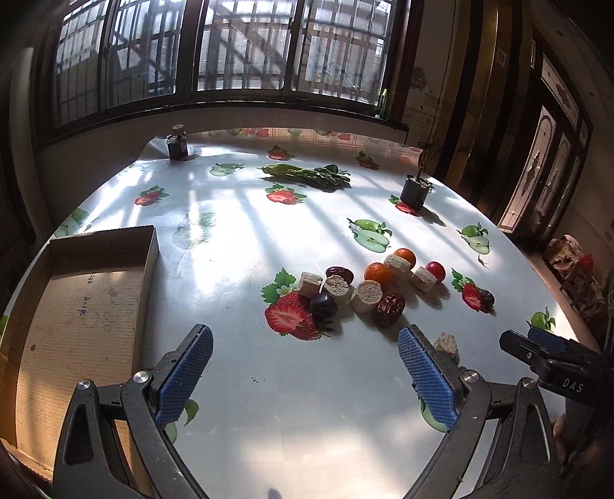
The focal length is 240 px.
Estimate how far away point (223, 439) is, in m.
0.131
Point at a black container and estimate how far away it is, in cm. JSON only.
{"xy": [416, 187], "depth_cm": 45.9}
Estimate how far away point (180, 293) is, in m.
0.230
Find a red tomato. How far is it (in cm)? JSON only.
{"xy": [433, 267], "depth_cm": 28.7}
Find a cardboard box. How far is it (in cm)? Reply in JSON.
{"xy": [111, 274], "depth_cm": 22.1}
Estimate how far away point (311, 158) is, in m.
0.642
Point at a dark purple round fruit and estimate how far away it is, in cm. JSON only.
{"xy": [322, 307], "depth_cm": 22.4}
